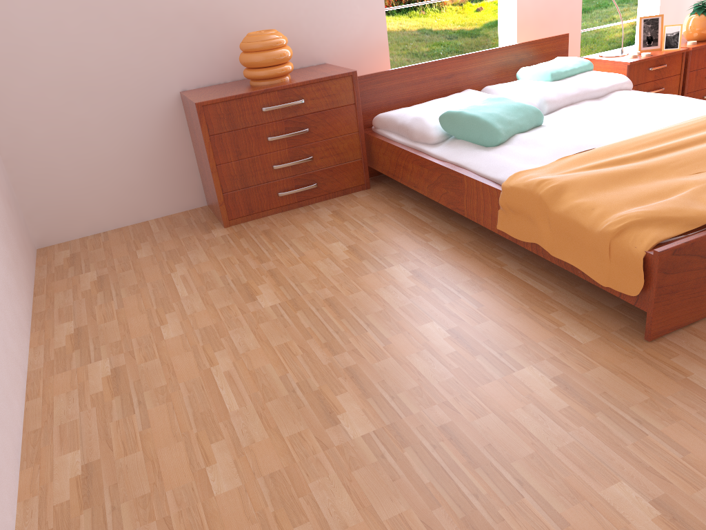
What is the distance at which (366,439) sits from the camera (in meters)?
1.58

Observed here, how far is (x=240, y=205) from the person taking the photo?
3.04 meters

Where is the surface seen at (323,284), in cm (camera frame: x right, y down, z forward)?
(-12, 8, 238)

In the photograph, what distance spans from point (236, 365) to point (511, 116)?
1.66 m

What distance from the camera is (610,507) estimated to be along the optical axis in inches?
51.5

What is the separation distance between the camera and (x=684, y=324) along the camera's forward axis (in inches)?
72.4

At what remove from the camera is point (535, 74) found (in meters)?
3.35

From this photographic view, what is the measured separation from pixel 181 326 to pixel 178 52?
154 centimetres

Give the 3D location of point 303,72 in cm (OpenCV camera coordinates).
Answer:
(-26, -101, 320)

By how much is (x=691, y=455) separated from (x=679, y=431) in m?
0.08

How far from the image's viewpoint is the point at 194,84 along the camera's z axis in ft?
10.3

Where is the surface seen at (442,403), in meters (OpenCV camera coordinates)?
(0.24, 0.38, 1.67)

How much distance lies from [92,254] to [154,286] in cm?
61

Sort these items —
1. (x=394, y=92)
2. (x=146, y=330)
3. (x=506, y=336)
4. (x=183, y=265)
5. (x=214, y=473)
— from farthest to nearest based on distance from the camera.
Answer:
(x=394, y=92), (x=183, y=265), (x=146, y=330), (x=506, y=336), (x=214, y=473)

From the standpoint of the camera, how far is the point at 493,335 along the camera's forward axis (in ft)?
6.34

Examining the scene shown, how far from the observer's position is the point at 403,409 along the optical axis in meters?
1.67

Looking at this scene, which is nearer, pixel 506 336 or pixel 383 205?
pixel 506 336

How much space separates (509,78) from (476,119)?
43.4 inches

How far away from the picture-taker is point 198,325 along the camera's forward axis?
2219 mm

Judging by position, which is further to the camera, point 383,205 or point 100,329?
point 383,205

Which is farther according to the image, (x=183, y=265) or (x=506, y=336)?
(x=183, y=265)

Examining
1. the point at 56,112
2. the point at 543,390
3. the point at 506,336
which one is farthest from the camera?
the point at 56,112

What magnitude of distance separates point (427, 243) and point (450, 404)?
3.41 feet
